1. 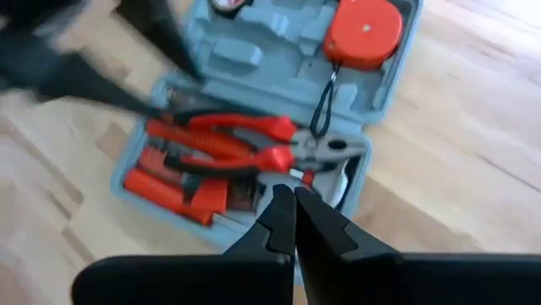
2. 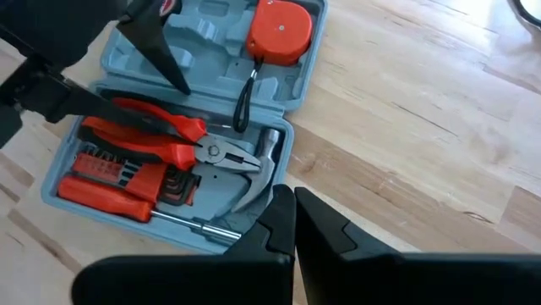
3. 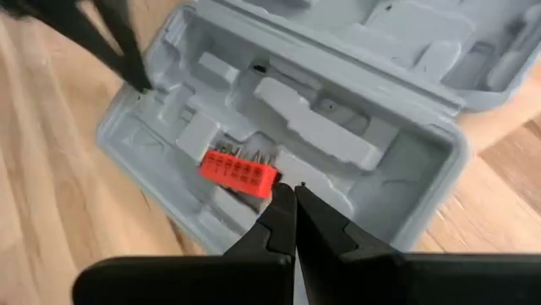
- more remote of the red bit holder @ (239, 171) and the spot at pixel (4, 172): the spot at pixel (4, 172)
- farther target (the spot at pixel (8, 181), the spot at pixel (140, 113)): the spot at pixel (8, 181)
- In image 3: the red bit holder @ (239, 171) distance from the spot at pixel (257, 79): 2.5 inches
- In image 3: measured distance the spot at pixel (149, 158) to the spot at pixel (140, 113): 1.3 inches
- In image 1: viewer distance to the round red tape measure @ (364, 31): 8.8 inches
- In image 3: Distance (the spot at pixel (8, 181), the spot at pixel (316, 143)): 11.5 inches
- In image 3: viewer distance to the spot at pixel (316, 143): 5.9 inches
